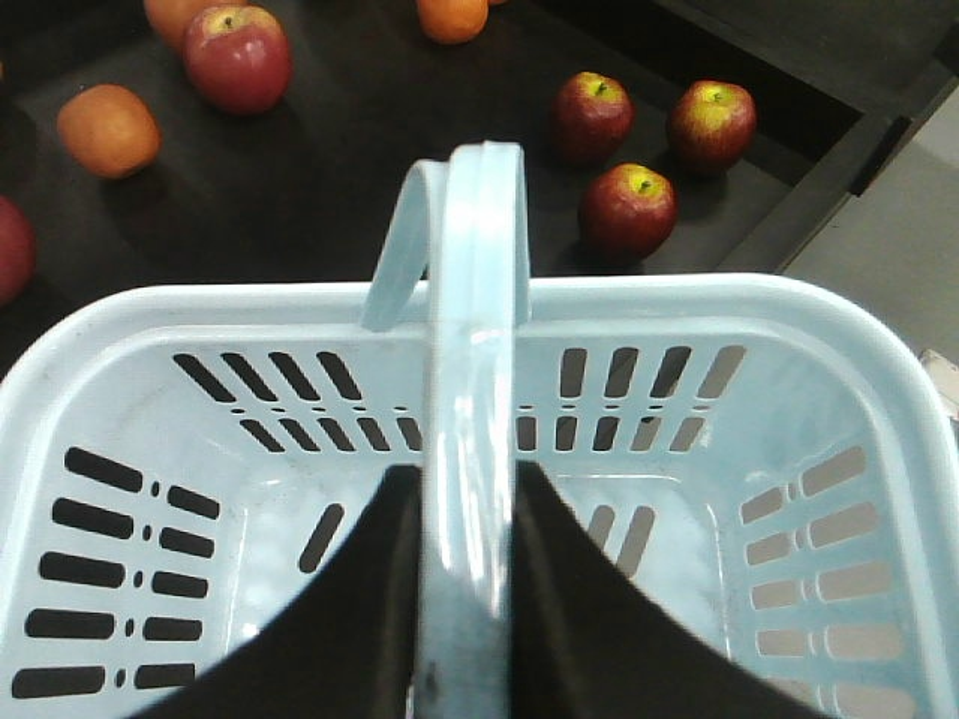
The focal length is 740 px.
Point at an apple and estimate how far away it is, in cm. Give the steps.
Pixel: (237, 60)
Opposite edges: (185, 60), (291, 60)
Size in pixels = 291 − 185 = 106 px
Real size ≈ 9.0 cm
Distance = focal length × real size / size in pixels = 740 × 9.0 / 106 = 62.8 cm
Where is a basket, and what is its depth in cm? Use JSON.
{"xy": [743, 438], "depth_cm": 27.6}
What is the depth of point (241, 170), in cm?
66.9
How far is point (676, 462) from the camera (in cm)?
32.3
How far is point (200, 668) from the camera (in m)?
0.31
